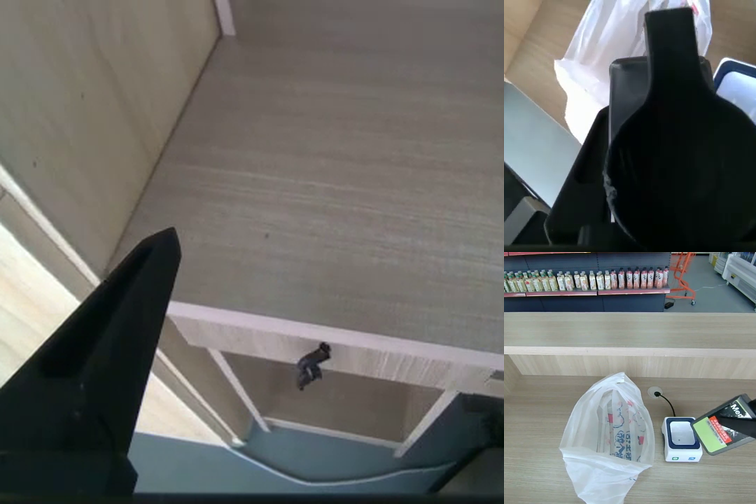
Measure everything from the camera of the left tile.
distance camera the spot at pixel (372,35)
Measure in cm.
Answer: 52.4 cm
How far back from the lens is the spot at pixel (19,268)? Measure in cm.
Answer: 34.6 cm
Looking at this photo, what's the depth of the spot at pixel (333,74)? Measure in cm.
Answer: 49.2 cm
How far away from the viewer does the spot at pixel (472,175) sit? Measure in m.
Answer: 0.397 m
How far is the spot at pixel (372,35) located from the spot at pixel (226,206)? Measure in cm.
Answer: 29.1 cm
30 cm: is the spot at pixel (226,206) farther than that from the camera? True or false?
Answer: True
